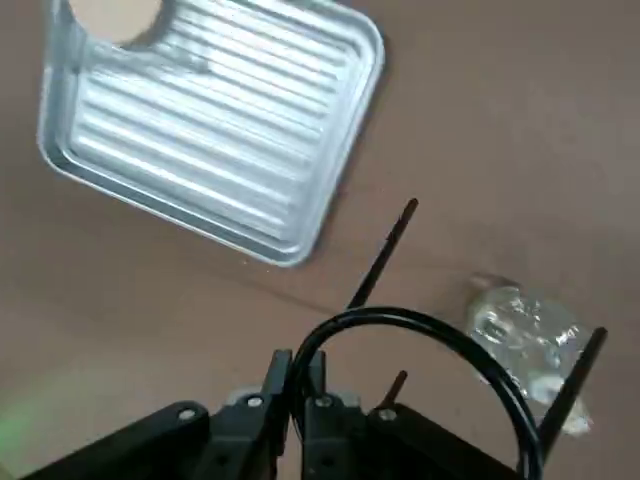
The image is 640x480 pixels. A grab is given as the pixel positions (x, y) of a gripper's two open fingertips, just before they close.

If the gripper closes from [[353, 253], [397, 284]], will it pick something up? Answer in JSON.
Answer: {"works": true}

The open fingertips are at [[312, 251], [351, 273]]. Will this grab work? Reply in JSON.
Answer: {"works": false, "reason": "misses"}

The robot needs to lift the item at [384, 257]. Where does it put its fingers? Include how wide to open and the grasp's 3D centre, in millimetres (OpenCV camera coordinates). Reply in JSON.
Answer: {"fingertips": [[343, 265], [416, 266]], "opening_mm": 59, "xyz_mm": [47, 17, 316]}

